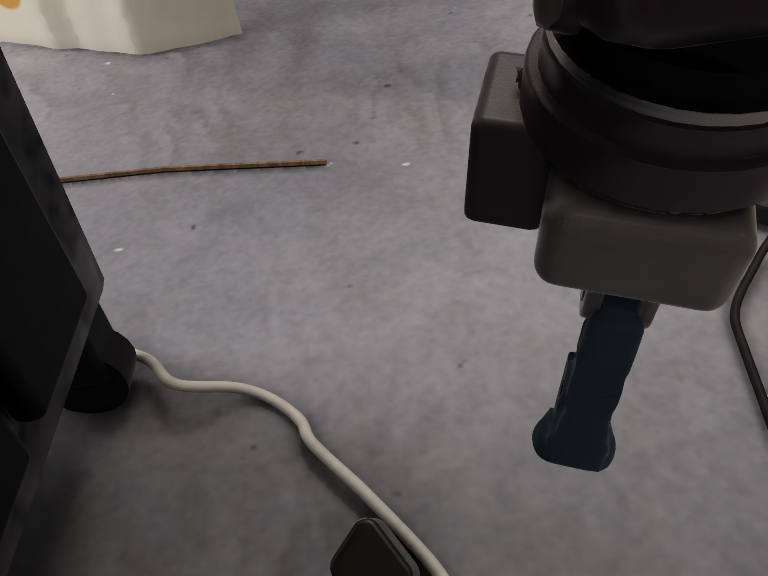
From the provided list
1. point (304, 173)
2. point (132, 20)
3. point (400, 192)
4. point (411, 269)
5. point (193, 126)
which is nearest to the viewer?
point (411, 269)

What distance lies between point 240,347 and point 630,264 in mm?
382

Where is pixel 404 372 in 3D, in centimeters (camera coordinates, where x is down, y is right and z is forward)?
(5.5, 1.3, 47.8)

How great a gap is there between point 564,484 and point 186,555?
21.1cm

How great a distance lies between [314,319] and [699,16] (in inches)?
16.13

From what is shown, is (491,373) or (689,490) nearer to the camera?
(689,490)

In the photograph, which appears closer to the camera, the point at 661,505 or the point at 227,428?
the point at 661,505

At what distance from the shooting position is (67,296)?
35.6 centimetres

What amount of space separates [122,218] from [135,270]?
0.082 m

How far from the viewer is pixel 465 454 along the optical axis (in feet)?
1.397

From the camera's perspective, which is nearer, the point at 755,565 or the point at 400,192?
the point at 755,565

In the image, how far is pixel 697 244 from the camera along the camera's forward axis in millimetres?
162

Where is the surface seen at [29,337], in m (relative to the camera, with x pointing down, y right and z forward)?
(0.021, -0.153, 0.316)

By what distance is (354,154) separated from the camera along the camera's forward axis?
686mm

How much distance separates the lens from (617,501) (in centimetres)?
39.2

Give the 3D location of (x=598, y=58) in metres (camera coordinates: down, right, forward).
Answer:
(-0.047, 0.044, 0.150)

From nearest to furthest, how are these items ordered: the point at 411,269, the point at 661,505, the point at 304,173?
the point at 661,505 < the point at 411,269 < the point at 304,173

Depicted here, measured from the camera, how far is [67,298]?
1.166ft

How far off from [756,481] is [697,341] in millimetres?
103

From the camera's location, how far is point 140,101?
2.710 ft

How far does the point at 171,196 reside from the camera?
671 mm

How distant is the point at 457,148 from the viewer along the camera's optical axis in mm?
672

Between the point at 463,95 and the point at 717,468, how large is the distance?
18.31 inches
